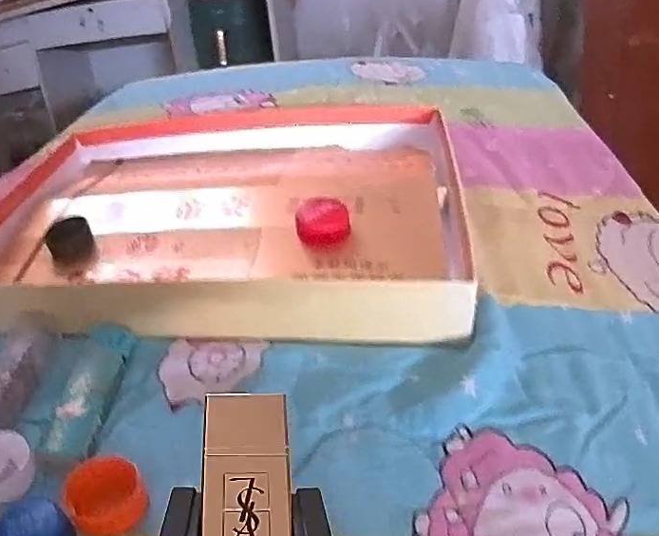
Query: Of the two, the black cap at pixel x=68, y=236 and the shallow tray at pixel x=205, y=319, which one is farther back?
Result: black cap
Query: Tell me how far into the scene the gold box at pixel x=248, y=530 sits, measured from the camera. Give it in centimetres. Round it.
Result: 10
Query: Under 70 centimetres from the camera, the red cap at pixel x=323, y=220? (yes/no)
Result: yes
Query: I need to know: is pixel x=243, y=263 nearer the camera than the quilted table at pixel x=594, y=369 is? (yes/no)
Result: no
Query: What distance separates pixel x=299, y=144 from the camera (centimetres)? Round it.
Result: 44
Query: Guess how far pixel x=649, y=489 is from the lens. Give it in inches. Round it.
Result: 7
